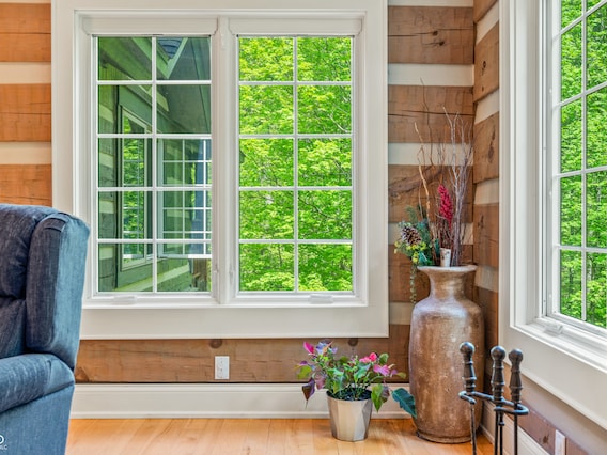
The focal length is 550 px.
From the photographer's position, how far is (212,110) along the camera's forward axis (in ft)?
9.82

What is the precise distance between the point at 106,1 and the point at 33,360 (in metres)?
2.01

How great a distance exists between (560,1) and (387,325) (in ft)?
5.61

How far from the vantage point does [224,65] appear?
296 cm

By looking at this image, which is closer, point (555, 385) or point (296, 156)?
point (555, 385)

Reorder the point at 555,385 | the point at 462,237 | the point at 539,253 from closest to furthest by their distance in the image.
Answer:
1. the point at 555,385
2. the point at 539,253
3. the point at 462,237

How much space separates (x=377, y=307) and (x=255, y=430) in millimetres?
885

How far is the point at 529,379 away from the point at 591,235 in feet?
2.13

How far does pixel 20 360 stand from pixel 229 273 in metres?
1.34

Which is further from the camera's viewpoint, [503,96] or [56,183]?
[56,183]

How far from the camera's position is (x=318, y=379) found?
2.67 meters

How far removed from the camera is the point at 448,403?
2534 millimetres

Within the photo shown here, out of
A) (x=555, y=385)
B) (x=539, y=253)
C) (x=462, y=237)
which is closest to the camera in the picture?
(x=555, y=385)

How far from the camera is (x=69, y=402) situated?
1967mm

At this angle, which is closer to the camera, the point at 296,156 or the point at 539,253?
the point at 539,253

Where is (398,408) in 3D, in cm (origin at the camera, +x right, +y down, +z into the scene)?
(51, 97, 293)

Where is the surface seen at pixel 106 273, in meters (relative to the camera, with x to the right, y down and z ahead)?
(-1.09, 0.26, 3.06)

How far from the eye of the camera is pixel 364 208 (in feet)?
9.62

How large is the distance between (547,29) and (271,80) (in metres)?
1.42

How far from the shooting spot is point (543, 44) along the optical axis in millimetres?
2258

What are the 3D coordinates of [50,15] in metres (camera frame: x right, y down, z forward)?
(-1.36, -1.14, 2.99)

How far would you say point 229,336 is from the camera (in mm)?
2938

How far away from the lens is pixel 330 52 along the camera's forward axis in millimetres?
2995
